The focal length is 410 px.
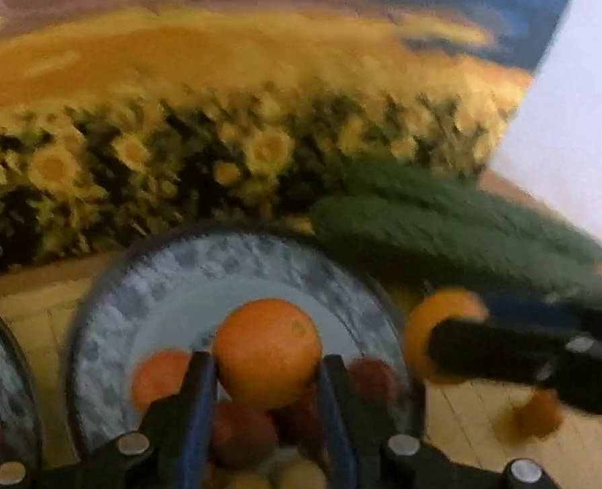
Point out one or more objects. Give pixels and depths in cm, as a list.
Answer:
- sunflower-field painting (146, 37): 13.8 cm
- blue-and-white patterned plate (118, 292): 18.6 cm
- orange (268, 352): 11.2 cm

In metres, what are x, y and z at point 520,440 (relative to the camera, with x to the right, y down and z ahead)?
(0.142, 0.121, 0.213)

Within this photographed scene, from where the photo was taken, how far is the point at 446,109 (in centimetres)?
25.3

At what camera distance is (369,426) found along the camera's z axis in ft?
0.28

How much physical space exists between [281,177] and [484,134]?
17.5 cm

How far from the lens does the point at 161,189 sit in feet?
0.66

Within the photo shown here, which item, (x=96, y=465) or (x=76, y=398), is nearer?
(x=96, y=465)

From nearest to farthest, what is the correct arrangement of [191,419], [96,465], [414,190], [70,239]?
1. [96,465]
2. [191,419]
3. [70,239]
4. [414,190]

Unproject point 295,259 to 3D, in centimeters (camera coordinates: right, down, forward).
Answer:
(-0.3, 0.8, 22.9)

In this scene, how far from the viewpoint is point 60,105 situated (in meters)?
0.14

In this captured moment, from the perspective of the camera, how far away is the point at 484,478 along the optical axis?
2.75 inches

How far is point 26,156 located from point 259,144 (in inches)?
4.57

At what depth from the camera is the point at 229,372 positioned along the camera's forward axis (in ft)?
0.37

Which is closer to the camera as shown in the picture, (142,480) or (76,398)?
(142,480)

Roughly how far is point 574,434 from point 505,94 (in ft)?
0.82

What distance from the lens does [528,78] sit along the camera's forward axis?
26.4cm

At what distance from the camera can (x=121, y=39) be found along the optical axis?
13.4 cm

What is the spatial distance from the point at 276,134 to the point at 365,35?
0.228 feet
